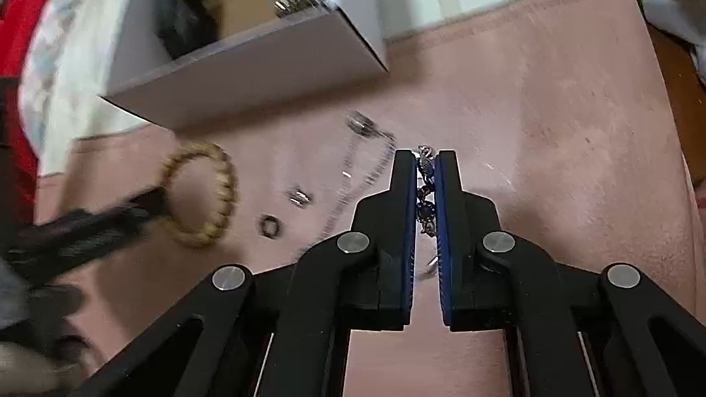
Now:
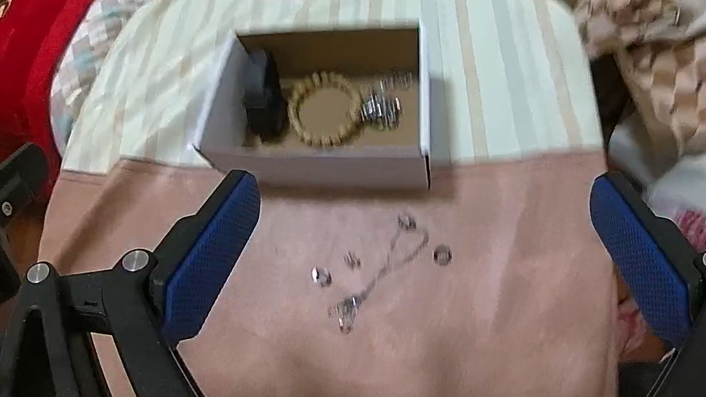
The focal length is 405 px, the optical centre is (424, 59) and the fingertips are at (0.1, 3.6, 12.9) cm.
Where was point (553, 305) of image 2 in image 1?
[600, 213]
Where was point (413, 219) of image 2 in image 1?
[370, 120]
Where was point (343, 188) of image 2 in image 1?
[279, 100]
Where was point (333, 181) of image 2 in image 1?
[263, 92]
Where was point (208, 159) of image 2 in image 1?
[122, 104]
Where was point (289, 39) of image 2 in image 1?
out of view
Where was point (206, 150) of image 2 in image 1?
[114, 91]
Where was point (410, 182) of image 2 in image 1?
[358, 69]
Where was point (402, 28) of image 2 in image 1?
out of view
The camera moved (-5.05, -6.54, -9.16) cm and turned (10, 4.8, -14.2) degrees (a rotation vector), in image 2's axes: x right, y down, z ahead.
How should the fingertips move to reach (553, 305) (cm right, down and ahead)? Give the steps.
Same point in image 1: (600, 213)
Lens distortion: too large to triangulate
Estimated depth ≈ 24.9 cm
Right of the camera ≈ 9.6 cm
Down from the camera ≈ 18.3 cm
From the fingertips = (right, down, depth) - fingertips = (9.6, 18.3, 24.9) - (0.1, 3.6, 12.9) = (9.5, 14.7, 12.0) cm
Between the fingers? no
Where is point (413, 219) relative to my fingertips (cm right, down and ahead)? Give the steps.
Same point in image 1: (370, 120)
Lens distortion: small
Without the rotation = (370, 120) rotated by (-10, -4.8, 14.2) degrees = (309, 175)
Parallax in x = 309 - 413 = -104 px
Pixels from centre = 309 - 424 = -115 px
Depth = (focal length * move right - pixels from centre * move ahead) / parallax = (405 * (-5.05) - (-115) * (-9.16)) / (-104) = (-2045.25 - 1053.4) / (-104) = -3098.65 / (-104) = 29.8 cm
Right of the camera ≈ -0.9 cm
Down from the camera ≈ 12.5 cm
From the fingertips = (right, down, depth) - fingertips = (-0.9, 12.5, 29.8) - (0.1, 3.6, 12.9) = (-1.0, 8.9, 16.9) cm
Between the fingers? no
